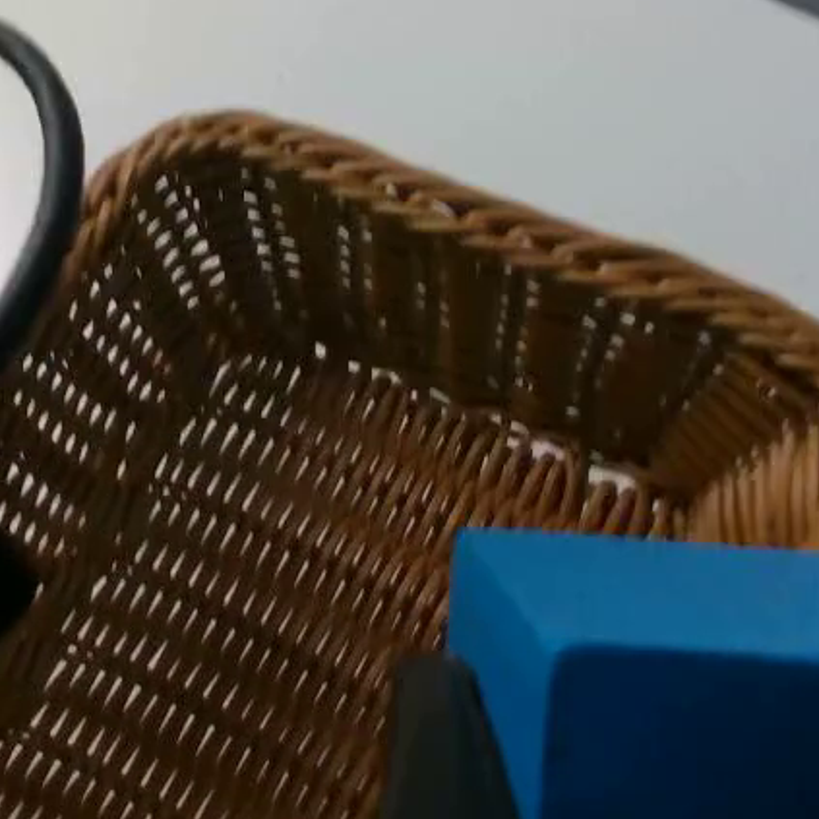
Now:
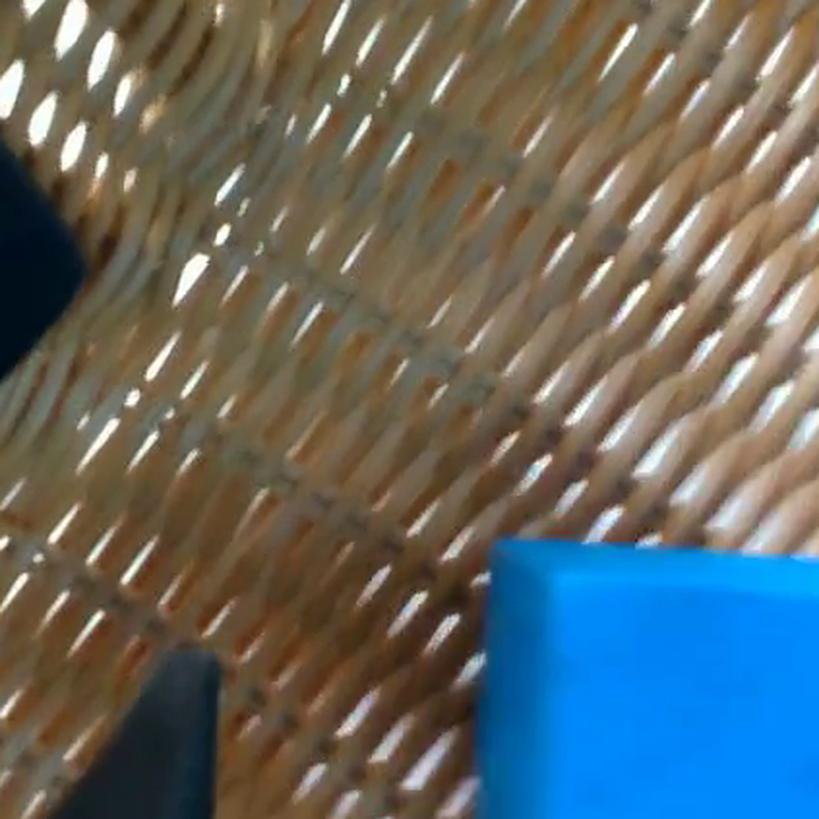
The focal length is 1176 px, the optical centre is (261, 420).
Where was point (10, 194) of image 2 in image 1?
moved
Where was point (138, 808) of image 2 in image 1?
on the gripper
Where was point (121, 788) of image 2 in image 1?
on the gripper
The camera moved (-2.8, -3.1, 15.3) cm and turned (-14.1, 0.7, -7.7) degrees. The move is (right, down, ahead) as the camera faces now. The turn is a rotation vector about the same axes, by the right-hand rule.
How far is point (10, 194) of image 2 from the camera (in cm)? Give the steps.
In image 1: it moved, so can't triangulate
Depth by eye ≈ 11.7 cm
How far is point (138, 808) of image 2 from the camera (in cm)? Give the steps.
In image 1: it moves with the camera, so can't triangulate
Depth by eye ≈ 8.4 cm
